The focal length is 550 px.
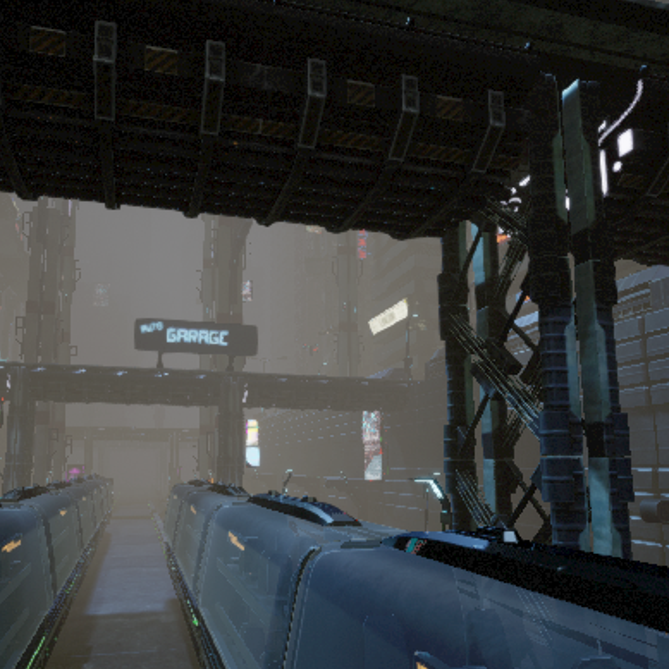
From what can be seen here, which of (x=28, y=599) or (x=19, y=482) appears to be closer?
(x=28, y=599)

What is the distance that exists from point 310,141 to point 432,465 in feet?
106

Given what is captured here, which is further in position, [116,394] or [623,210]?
[116,394]

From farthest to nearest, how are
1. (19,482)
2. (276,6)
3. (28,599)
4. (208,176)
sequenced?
(19,482) → (28,599) → (208,176) → (276,6)

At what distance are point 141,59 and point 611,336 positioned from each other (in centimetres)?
769

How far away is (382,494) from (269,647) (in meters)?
31.6

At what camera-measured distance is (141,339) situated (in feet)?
107

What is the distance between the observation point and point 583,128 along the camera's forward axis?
9.74 meters

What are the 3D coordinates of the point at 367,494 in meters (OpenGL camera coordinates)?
(2.63, -13.68, -46.18)

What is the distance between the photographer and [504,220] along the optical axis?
9.88 metres

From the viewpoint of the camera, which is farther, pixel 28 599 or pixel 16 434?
pixel 16 434

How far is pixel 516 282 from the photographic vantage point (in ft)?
155

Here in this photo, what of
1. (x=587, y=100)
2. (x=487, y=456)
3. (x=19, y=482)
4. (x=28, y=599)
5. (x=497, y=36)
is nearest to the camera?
(x=497, y=36)

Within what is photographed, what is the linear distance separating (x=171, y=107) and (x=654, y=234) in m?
9.09

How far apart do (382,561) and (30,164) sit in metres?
7.38

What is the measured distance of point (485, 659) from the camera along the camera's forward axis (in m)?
5.85

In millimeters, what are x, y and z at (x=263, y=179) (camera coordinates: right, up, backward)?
(-1100, 2275, -8467)

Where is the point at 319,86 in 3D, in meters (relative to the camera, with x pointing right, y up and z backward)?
(-0.26, 3.19, -7.62)

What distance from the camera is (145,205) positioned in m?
9.06

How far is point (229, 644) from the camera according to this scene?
1284 centimetres

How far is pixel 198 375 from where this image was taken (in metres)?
35.6

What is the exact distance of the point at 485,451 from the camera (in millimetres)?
11062

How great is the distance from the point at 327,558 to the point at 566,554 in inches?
134
